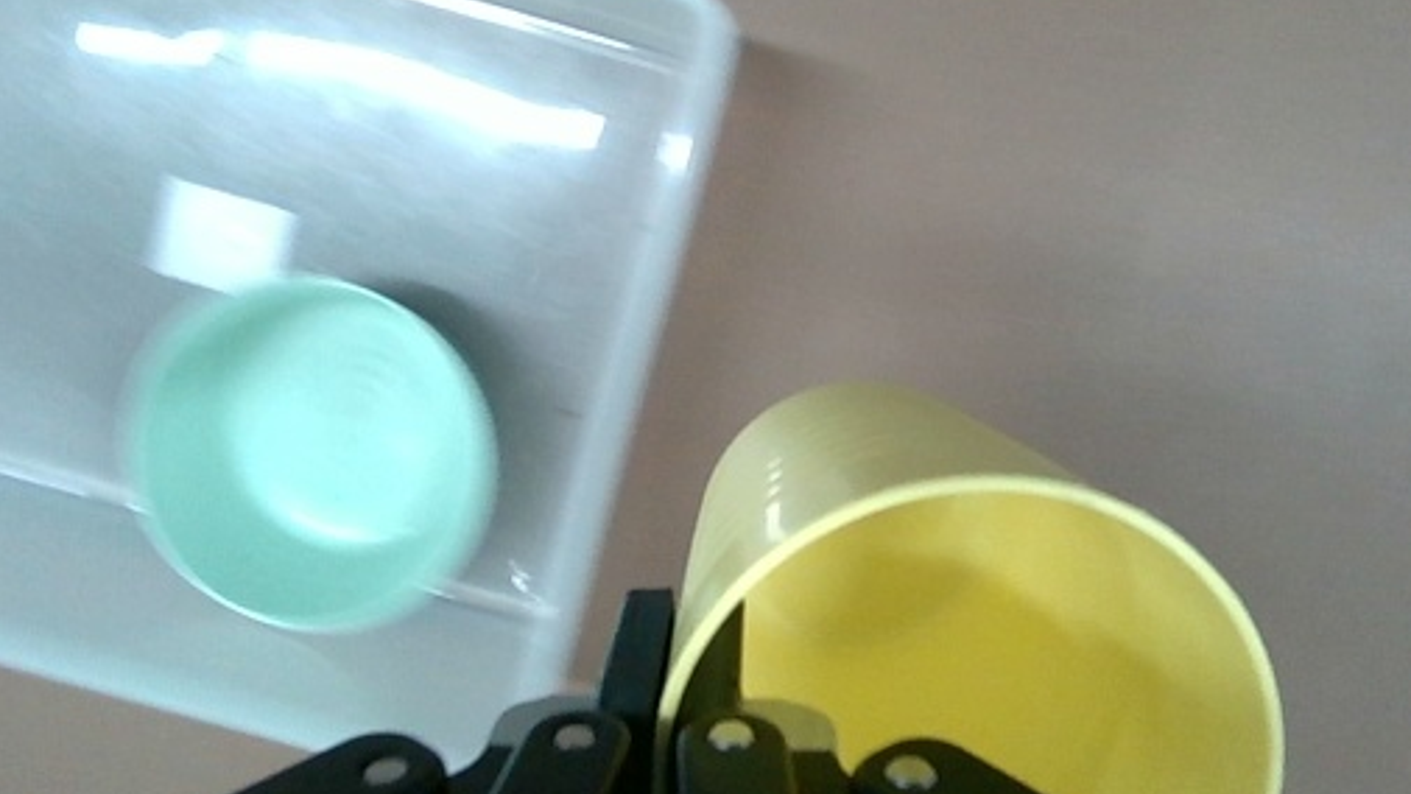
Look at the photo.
In a list sorted by increasing x-coordinate, would an object exactly at the image centre come after or before the cup?

after

Which border of the image, right or left, is nearer to the cup?

left

